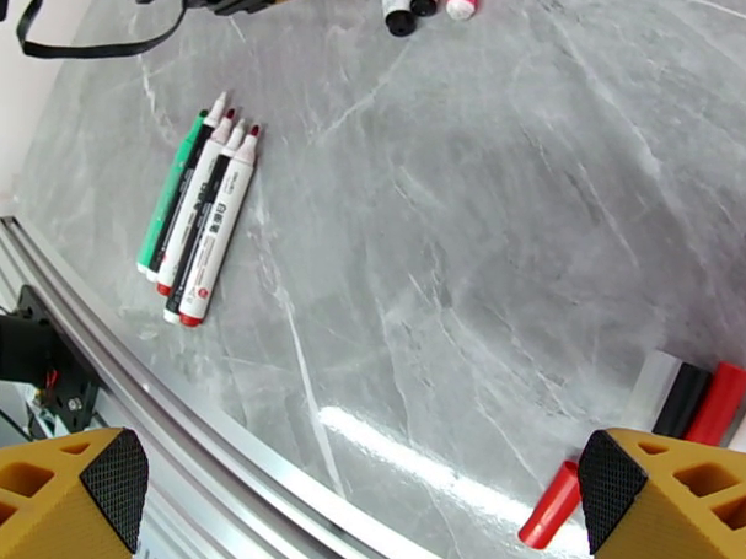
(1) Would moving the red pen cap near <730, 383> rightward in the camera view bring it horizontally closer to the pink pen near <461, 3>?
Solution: no
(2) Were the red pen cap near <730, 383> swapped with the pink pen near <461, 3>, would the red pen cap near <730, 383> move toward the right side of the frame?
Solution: no
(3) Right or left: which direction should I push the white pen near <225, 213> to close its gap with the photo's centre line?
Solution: right
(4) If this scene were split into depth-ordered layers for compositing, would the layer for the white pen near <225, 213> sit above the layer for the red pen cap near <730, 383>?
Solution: no
